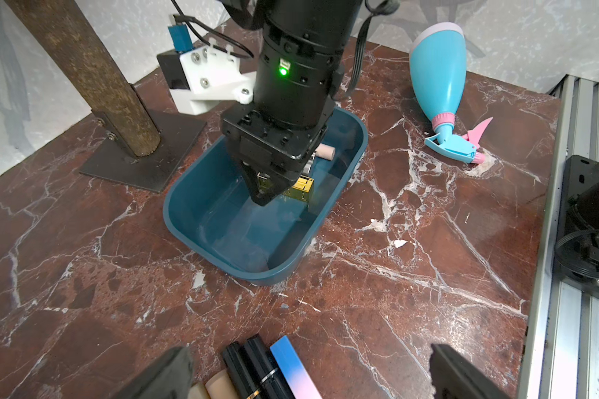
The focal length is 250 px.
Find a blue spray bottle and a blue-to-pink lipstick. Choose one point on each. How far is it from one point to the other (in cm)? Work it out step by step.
Blue spray bottle: pixel (441, 75), depth ≈ 37.6 cm
Blue-to-pink lipstick: pixel (297, 381), depth ≈ 22.8 cm
Difference across the image ≈ 40.6 cm
Depth difference = 37.6 - 22.8 = 14.8 cm
Total distance = √(difference across the image² + depth difference²) = √(40.6² + 14.8²) = 43.2 cm
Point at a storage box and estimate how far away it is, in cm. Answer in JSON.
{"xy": [224, 224], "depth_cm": 32.4}
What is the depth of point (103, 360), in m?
0.25
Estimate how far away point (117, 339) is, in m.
0.26
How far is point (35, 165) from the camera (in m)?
0.38
